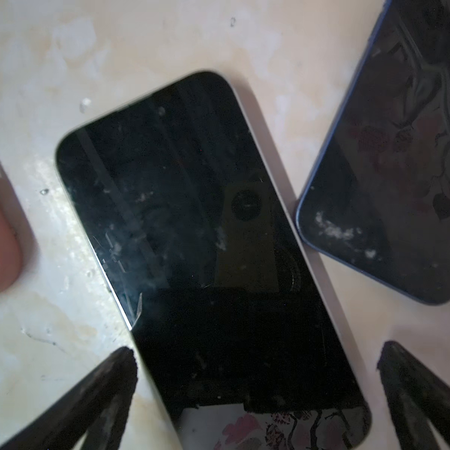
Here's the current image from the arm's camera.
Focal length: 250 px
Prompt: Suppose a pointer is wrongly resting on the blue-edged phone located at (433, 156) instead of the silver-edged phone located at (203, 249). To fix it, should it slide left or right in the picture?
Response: left

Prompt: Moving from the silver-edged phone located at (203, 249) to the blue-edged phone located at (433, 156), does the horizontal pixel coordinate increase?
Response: yes

